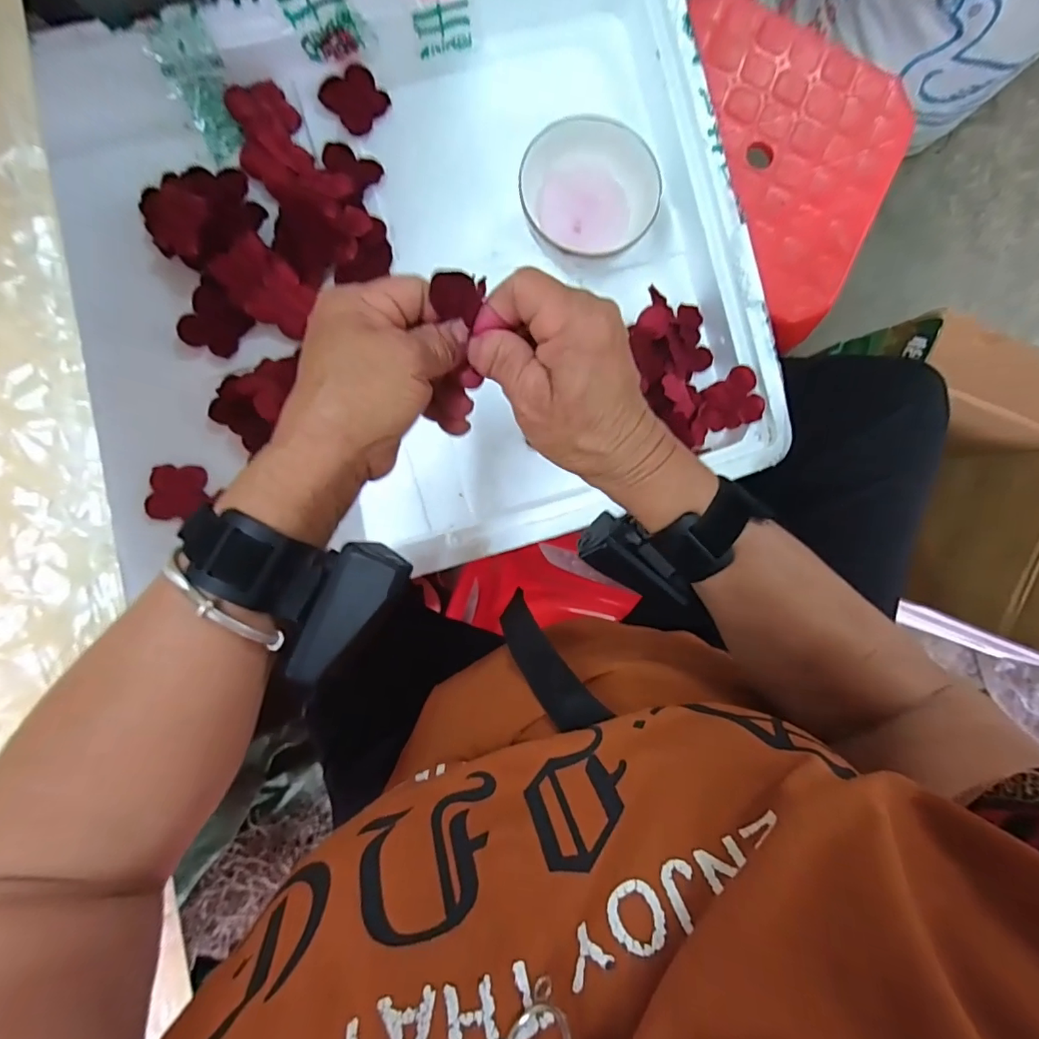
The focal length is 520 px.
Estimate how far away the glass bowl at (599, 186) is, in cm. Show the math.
Edges: (519, 186), (662, 186)
Actual size: about 12.0 cm
Apparent size = 662 - 519 = 143 px
Distance from the camera = focal length * actual size / apparent size = 520 * 12.0 / 143 = 43.6 cm
